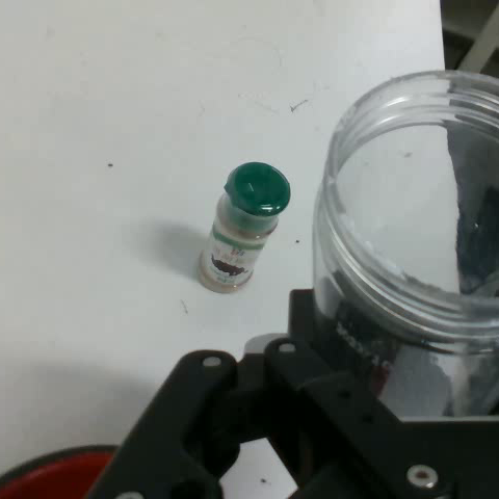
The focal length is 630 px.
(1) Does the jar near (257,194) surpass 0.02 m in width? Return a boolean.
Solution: True
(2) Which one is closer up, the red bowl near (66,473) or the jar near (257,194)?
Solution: The red bowl.
